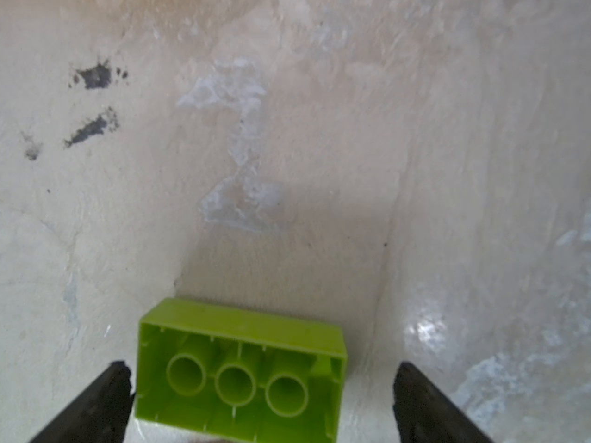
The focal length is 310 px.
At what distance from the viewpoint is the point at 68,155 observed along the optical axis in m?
0.112

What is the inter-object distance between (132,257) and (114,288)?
0.56 inches

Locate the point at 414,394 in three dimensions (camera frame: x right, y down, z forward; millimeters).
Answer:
(31, 43, 89)

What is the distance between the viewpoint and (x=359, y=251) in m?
0.112

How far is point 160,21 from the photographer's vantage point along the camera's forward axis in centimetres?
10.5

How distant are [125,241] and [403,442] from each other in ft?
0.364

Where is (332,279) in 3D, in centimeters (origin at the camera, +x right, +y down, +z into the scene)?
(1.2, 1.9, 11.3)

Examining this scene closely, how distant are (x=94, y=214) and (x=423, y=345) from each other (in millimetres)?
129

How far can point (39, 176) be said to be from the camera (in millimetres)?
113

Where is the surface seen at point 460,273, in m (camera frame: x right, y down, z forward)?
(0.054, 0.016, 0.111)

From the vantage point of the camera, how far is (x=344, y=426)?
0.119m

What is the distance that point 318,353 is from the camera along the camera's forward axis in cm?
9.6

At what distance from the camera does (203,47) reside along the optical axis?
0.105 metres

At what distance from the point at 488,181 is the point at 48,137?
15.9cm

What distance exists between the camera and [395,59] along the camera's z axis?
0.342ft

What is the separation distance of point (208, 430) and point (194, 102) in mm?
103

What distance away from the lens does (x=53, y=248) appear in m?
0.116
